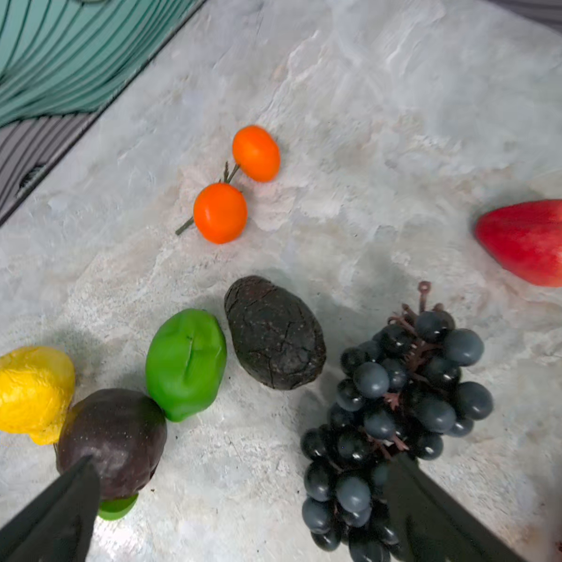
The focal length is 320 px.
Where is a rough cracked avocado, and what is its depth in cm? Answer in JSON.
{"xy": [275, 333], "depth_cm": 18.6}
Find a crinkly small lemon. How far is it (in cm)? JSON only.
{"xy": [24, 389], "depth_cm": 18.3}
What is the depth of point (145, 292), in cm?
25.3
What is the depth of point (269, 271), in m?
0.257
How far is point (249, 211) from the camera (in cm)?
27.2
